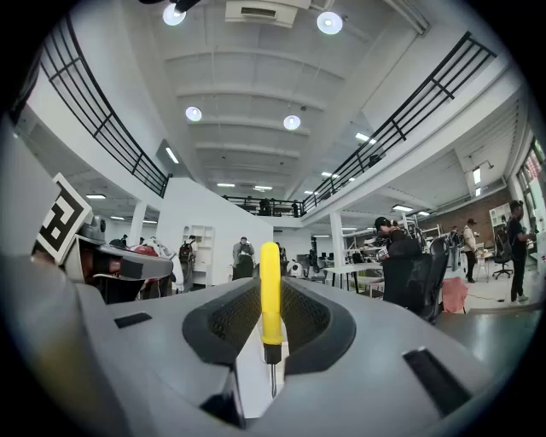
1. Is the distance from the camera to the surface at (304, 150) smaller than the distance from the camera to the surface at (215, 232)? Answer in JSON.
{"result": false}
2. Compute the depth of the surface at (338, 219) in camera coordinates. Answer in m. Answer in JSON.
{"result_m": 3.63}
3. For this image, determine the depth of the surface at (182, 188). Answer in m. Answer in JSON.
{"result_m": 3.80}
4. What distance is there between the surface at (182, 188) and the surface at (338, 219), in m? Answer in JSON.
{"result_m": 5.12}
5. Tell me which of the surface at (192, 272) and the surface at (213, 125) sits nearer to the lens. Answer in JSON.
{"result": "surface at (192, 272)"}
